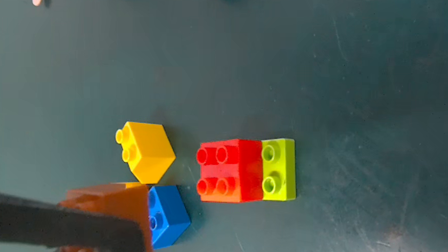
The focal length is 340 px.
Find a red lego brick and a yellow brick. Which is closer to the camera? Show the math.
Red lego brick: at (231, 165), depth ≈ 19.4 cm
Yellow brick: at (146, 152), depth ≈ 25.0 cm
Compare the depths: 19.4 < 25.0
Closer to the camera: red lego brick
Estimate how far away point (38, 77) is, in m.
0.439
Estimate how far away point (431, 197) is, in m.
0.150
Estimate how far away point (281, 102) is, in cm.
20.3
